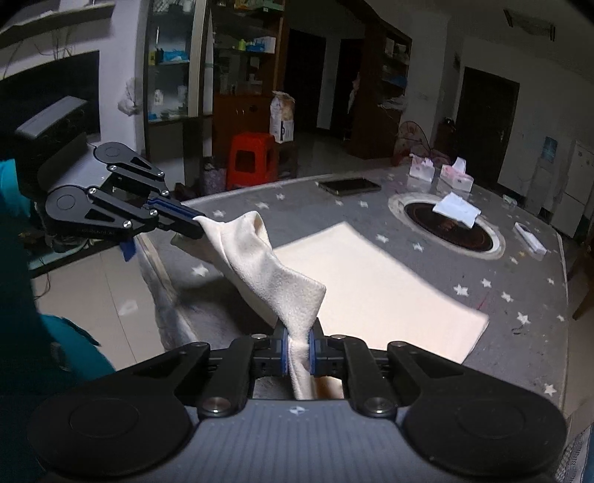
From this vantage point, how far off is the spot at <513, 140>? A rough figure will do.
129 inches
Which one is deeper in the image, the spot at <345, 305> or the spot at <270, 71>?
the spot at <270, 71>
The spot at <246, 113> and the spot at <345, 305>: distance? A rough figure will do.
91 inches
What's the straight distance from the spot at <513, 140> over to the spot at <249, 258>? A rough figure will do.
205 inches
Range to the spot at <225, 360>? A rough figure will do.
3 inches
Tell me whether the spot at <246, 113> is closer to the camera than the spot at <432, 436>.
no
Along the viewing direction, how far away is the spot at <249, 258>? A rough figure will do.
6 inches
